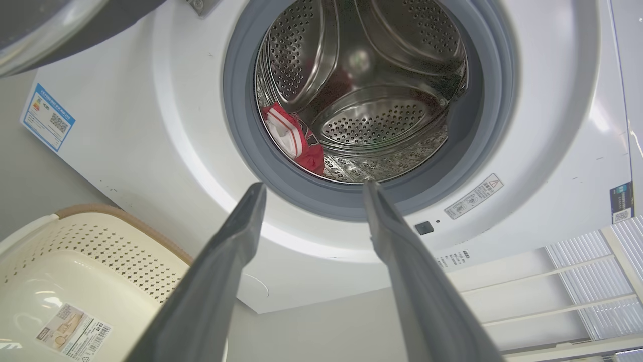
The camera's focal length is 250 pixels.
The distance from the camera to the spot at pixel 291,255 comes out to 0.44 metres.
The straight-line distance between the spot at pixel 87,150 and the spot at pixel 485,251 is 0.64 metres.
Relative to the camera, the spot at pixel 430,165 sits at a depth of 0.38 metres.
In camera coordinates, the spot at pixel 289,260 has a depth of 0.45 metres.
